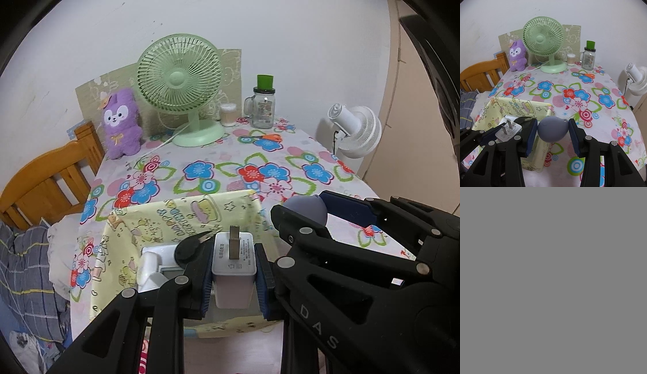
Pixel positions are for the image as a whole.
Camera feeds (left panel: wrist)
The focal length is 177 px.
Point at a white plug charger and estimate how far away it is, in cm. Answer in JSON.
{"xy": [233, 268], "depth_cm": 8.8}
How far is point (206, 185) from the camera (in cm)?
36.8
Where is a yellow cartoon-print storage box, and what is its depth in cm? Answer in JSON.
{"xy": [184, 213], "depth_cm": 21.8}
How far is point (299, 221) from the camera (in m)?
0.100
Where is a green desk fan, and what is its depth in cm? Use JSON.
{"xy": [180, 89], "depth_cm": 33.2}
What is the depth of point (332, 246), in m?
0.065
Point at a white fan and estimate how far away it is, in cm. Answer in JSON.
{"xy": [356, 129], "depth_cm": 62.1}
